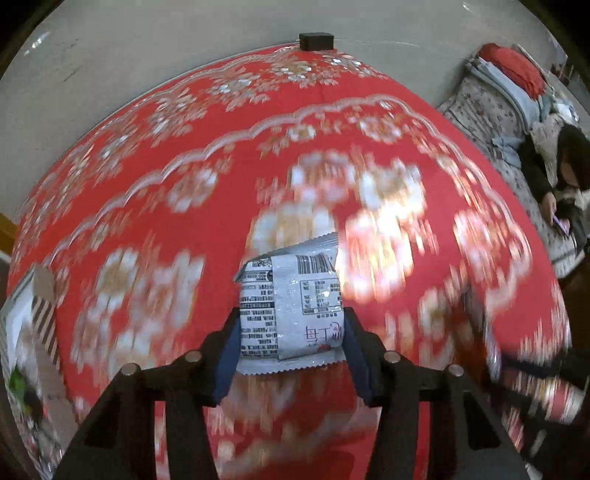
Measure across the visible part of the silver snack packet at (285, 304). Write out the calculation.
Physical size ≈ 5.1 cm
Edges: (239, 308), (342, 300)
Apparent size = √((342 − 239)² + (308 − 300)²) = 103 px
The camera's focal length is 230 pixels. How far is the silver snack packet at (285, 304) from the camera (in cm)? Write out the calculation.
Distance from the camera = focal length × physical size ÷ apparent size = 230 × 5.1 ÷ 103 = 11.4 cm
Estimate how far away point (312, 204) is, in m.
0.168
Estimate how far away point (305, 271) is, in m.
0.113
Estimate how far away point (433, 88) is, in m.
0.607
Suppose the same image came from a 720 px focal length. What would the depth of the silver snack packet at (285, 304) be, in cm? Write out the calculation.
Distance from the camera = focal length × physical size ÷ apparent size = 720 × 5.1 ÷ 103 = 35.7 cm
